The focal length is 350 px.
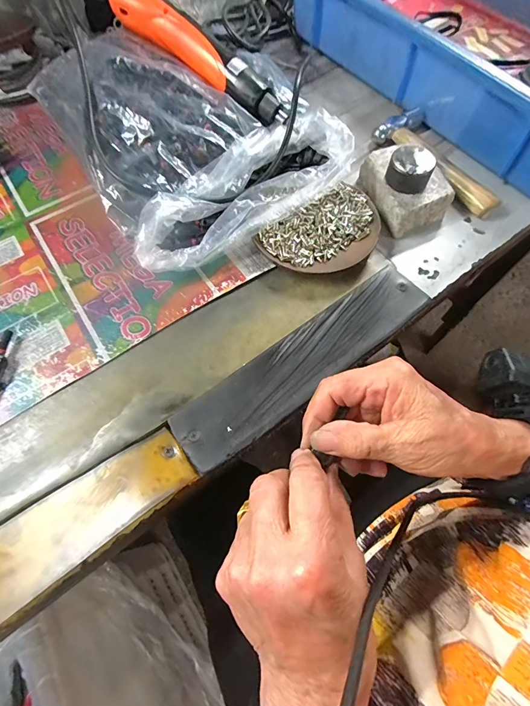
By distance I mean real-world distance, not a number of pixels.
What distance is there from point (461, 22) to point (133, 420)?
2.200ft

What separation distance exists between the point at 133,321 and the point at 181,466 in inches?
5.04

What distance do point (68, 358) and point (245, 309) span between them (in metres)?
0.147

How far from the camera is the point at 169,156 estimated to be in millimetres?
320

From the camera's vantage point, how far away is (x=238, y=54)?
36.7 cm

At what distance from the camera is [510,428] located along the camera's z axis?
0.220 metres

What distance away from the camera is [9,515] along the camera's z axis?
0.228 metres

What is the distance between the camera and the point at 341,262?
0.990 ft

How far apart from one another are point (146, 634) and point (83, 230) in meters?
0.464

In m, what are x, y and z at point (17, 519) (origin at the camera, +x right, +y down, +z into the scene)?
(-0.162, 0.109, 0.228)

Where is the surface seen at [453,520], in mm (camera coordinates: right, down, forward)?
(161, 144, 299)

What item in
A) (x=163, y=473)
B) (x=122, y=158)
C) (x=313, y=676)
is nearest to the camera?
(x=313, y=676)

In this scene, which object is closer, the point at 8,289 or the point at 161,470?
the point at 161,470

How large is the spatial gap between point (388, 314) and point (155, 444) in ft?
0.677

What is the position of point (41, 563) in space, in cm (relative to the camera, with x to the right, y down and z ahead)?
(-14.0, 13.2, 21.8)

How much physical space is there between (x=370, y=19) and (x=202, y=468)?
0.478 meters

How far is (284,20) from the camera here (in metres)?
0.465

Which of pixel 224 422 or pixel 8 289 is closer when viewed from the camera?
pixel 224 422

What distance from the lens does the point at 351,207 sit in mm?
322

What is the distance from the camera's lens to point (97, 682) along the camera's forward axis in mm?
346

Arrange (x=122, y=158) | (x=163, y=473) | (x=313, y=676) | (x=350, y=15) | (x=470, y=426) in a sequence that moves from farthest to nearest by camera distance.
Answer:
1. (x=350, y=15)
2. (x=122, y=158)
3. (x=163, y=473)
4. (x=470, y=426)
5. (x=313, y=676)

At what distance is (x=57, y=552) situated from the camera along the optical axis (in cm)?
21.9

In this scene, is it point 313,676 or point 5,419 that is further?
point 5,419
